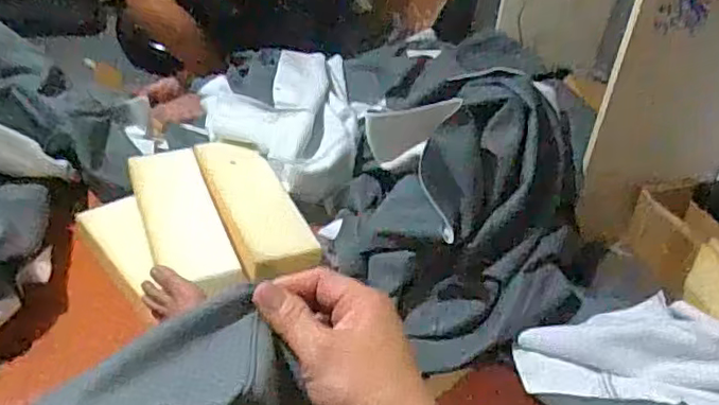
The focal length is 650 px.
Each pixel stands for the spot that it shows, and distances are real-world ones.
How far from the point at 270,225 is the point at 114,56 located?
870 mm

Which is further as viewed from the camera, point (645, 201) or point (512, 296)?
point (645, 201)

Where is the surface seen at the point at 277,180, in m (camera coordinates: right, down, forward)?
(-0.148, -0.039, 1.174)

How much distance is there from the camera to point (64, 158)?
119.0 cm

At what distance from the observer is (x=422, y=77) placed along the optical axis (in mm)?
1314

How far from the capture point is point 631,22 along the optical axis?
3.345 feet

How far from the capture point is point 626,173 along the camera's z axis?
1.177 meters

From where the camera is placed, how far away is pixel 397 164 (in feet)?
3.712

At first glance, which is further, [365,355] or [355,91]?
[355,91]

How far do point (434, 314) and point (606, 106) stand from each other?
45.5cm

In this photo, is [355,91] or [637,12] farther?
[355,91]

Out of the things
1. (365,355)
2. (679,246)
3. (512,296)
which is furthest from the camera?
(679,246)

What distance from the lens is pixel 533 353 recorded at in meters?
1.012

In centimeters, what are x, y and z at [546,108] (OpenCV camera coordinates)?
(33.1, -16.6, 115.4)

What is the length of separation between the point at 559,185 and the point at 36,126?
3.058 ft

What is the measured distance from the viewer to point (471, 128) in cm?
101.7

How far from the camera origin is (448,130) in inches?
39.82

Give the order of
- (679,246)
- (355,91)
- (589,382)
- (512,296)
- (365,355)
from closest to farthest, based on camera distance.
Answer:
(365,355) → (589,382) → (512,296) → (679,246) → (355,91)

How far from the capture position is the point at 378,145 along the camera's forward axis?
113.6 cm

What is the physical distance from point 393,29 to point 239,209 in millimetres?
699

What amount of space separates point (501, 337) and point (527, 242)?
161 mm

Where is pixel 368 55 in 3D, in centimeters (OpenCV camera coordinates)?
(1.9, -31.3, 138.7)

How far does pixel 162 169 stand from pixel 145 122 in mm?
260
